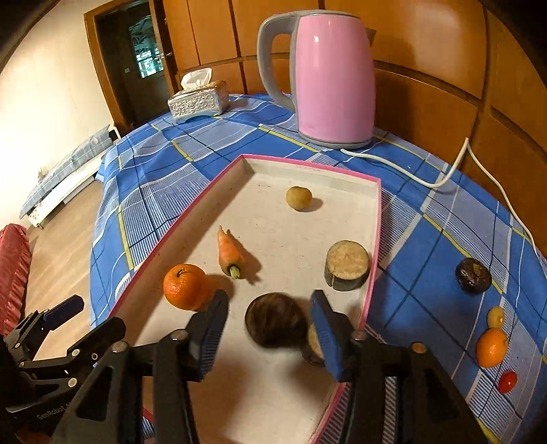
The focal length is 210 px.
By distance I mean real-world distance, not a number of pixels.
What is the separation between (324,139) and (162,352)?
0.338 meters

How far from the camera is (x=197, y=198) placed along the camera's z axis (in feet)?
0.713

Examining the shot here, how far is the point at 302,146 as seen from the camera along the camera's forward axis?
322mm

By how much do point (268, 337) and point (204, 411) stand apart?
0.266ft

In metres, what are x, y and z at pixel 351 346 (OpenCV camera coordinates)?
(0.033, 0.043, 0.071)

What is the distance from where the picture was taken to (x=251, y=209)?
0.237m

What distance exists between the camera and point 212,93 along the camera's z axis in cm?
47.0

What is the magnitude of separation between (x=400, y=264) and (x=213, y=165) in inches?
11.93

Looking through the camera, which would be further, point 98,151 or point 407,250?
point 98,151

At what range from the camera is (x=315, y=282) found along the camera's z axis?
172 mm

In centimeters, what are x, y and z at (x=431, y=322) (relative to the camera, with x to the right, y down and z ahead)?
(14.5, 7.6, 13.6)

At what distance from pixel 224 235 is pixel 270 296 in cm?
8.5

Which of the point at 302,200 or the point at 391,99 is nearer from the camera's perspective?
the point at 302,200

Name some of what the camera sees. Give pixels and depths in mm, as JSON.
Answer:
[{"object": "small yellowish fruit", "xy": [298, 198], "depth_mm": 213}, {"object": "carrot", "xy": [230, 254], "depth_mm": 176}, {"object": "tissue box", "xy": [198, 100], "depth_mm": 485}, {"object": "cut dark chunk", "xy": [312, 345], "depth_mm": 117}, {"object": "blue checked cloth", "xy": [427, 273], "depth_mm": 165}, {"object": "pink-rimmed tray", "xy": [374, 239], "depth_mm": 164}]

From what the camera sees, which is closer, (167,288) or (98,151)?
(167,288)

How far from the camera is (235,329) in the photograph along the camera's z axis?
154 millimetres

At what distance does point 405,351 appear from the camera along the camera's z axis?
64 millimetres

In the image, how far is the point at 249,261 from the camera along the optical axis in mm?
193
